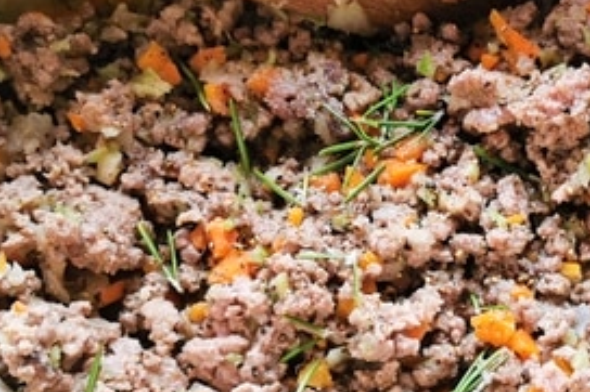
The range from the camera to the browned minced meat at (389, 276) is 487 mm.
